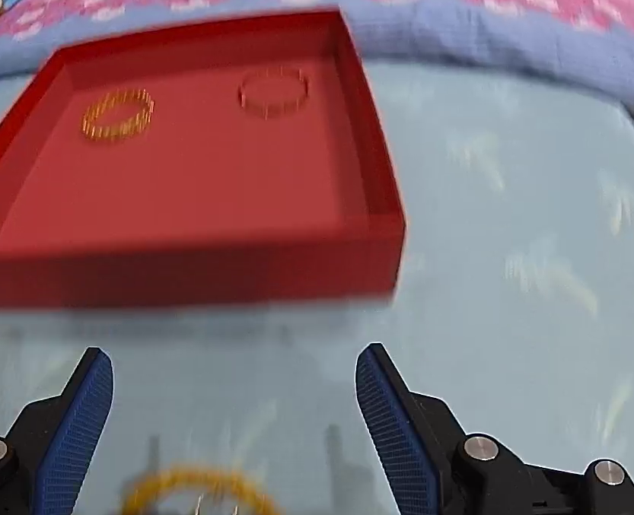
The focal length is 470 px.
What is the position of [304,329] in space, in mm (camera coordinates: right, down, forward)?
(-5, 32, 212)

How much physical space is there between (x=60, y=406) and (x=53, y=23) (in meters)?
0.484

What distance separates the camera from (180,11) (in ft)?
1.245

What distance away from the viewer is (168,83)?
0.357 meters

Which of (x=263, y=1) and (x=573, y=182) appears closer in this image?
(x=573, y=182)

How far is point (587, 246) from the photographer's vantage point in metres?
0.236

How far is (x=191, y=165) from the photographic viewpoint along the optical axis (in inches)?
11.36

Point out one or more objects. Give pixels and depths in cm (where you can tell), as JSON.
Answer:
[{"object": "red tray", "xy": [171, 276], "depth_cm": 19.5}, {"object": "twisted gold open bangle", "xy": [119, 116]}, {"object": "thin gold bangle", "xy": [274, 93]}, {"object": "yellow bead bracelet", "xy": [205, 479]}]

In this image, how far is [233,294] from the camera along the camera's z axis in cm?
20.8

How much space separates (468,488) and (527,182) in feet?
0.765

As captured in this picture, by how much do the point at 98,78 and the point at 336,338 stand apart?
31.0cm

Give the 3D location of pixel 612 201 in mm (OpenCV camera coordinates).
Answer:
(191, -33, 257)

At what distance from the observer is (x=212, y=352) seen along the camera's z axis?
0.674 ft

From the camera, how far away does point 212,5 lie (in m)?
0.389

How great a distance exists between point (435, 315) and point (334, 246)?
0.065m

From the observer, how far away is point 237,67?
0.363 metres

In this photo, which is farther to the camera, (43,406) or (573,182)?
(573,182)

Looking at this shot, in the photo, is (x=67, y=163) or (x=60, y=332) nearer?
(x=60, y=332)
